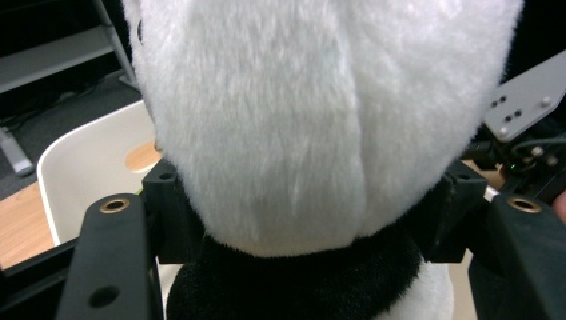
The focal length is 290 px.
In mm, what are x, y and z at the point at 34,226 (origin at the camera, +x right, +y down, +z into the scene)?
(-289, 76, 334)

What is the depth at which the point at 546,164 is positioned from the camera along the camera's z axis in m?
0.240

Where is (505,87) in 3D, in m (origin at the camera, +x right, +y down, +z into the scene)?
(0.188, -0.062, 0.243)

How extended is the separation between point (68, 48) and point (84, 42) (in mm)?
94

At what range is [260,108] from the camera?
1.93 inches

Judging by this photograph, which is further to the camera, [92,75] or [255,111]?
[92,75]

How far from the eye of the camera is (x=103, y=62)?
194.4 centimetres

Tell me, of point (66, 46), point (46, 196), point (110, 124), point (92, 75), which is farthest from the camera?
point (92, 75)

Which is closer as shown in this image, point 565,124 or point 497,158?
point 565,124

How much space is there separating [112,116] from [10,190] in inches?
59.07

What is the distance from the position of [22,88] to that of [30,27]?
0.360 metres

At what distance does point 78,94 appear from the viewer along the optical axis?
186.4 cm

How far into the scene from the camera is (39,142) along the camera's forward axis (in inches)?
59.74

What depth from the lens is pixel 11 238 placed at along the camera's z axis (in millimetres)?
323

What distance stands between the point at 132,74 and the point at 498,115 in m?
2.003

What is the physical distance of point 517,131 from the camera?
22.7cm

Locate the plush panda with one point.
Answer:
(321, 134)

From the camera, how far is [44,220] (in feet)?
1.114
